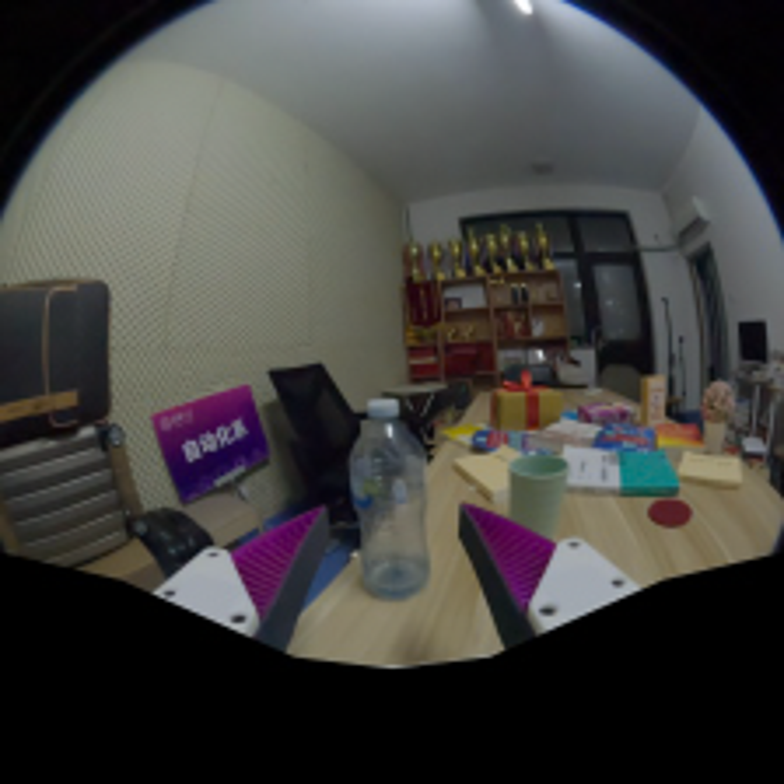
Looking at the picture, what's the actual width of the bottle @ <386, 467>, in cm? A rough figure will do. 7 cm
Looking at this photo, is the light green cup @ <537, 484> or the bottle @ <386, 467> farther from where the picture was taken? the light green cup
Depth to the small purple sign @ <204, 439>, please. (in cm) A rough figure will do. 120 cm
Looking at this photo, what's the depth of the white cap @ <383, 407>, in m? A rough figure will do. 0.28 m
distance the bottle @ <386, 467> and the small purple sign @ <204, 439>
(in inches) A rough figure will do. 50 in
